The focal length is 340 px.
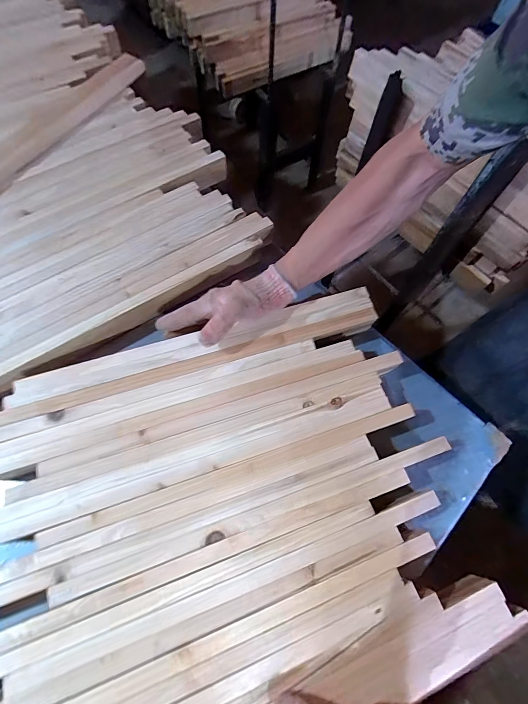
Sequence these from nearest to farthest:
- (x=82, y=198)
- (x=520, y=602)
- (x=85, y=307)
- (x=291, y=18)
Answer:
(x=85, y=307), (x=82, y=198), (x=520, y=602), (x=291, y=18)

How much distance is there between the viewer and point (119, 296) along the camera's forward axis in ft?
1.63

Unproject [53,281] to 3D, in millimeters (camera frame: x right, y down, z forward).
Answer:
(-307, -103, 501)

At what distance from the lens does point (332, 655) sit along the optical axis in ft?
1.14

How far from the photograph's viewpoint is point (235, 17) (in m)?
1.14

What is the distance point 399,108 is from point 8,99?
76.7cm

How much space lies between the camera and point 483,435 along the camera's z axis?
1.629 feet

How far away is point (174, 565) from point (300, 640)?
15.0 centimetres

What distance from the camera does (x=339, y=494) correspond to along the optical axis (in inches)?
16.19

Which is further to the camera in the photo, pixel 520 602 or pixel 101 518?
pixel 520 602

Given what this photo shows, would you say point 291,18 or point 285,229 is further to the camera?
point 285,229

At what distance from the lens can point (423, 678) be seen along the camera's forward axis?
346mm

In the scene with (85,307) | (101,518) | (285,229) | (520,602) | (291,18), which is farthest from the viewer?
(285,229)

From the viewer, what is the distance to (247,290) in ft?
1.47

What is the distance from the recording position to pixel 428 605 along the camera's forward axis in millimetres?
374

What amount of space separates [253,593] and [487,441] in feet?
1.24

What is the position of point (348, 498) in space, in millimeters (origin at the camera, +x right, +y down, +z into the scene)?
(101, 174, 410)

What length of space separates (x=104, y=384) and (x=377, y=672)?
17.19 inches

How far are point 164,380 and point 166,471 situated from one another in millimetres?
113

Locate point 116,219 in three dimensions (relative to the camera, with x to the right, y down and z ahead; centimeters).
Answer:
(-23.6, -21.2, 54.9)

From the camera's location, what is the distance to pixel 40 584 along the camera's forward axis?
14.14 inches

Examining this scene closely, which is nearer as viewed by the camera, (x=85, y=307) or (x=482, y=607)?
(x=482, y=607)

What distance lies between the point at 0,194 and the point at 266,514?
2.066 feet
